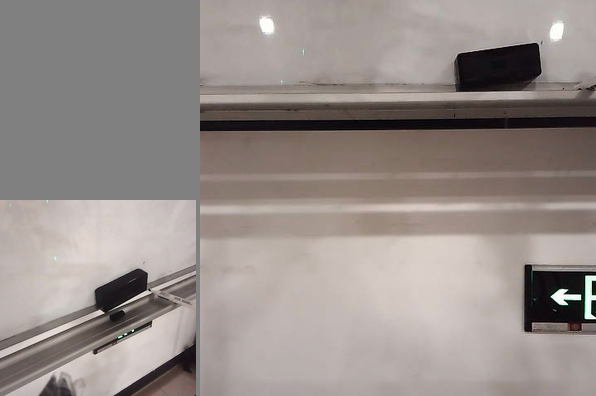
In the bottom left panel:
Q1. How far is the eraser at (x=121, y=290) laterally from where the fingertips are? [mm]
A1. 99 mm to the right

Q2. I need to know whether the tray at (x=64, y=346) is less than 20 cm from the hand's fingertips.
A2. no

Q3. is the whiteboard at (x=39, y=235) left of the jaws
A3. yes

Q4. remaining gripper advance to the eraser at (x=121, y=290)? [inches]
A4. 14.3 in

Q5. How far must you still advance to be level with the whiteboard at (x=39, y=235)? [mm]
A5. 286 mm

